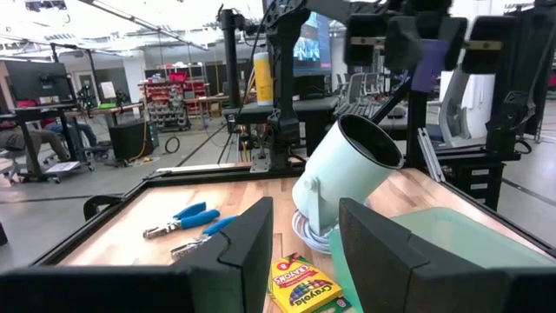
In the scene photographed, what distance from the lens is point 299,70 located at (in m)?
1.166

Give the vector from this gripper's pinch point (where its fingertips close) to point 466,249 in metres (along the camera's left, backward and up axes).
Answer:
(-0.229, -0.248, -0.097)

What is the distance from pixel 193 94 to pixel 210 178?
4.161 m

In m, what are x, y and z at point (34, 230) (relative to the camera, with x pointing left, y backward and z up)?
(1.826, -2.064, -0.531)

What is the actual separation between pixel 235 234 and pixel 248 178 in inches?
26.15

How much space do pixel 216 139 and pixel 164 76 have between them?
1.497m

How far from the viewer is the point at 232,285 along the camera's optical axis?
5.3cm

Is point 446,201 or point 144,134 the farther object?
point 144,134

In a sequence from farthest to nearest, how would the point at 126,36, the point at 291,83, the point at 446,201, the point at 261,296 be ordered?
the point at 126,36
the point at 291,83
the point at 446,201
the point at 261,296

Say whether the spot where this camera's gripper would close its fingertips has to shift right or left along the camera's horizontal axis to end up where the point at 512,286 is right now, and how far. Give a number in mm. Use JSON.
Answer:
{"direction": "right", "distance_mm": 19}

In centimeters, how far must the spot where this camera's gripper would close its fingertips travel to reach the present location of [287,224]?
40.7

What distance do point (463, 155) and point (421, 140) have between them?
0.128m

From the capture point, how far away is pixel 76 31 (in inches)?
165.84

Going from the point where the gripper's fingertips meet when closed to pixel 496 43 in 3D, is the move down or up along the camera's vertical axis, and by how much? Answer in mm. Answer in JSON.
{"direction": "up", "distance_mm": 147}

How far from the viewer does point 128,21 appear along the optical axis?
167.40 inches

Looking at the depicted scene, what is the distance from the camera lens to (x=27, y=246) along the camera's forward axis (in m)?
1.864

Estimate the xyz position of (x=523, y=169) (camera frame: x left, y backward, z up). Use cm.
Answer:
(-229.4, -262.8, -9.4)

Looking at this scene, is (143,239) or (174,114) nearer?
(143,239)

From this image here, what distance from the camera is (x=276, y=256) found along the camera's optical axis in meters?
0.420

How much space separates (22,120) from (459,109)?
4.394m

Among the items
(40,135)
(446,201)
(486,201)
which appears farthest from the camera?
(40,135)

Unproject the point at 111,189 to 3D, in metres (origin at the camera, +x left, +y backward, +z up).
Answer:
(1.644, -2.720, -0.300)

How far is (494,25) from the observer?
29.8 centimetres

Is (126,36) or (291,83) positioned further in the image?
(126,36)

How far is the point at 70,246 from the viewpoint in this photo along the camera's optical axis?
46.8 centimetres

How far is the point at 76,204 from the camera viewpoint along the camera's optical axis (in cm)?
245.1

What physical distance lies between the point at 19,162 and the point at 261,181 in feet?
13.709
